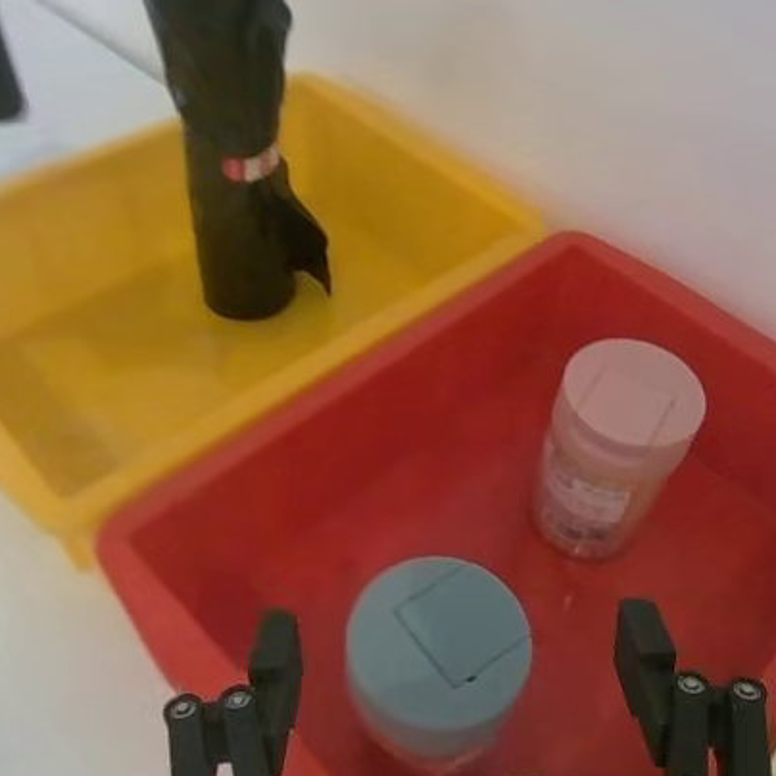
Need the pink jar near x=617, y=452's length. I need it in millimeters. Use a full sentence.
At full length, the pink jar near x=617, y=452 measures close to 87 millimeters.

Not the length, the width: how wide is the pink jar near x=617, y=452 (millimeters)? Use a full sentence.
A gripper closing on the pink jar near x=617, y=452 needs an opening of about 46 millimeters.

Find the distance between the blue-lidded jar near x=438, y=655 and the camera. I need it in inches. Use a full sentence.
Measured from the camera, the blue-lidded jar near x=438, y=655 is 7.7 inches away.

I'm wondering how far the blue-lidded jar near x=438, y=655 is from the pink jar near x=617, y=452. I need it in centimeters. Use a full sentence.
Going straight from the pink jar near x=617, y=452 to the blue-lidded jar near x=438, y=655 covers 9.7 centimeters.

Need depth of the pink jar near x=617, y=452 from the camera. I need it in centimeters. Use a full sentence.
In camera coordinates, the pink jar near x=617, y=452 has a depth of 25.0 centimeters.

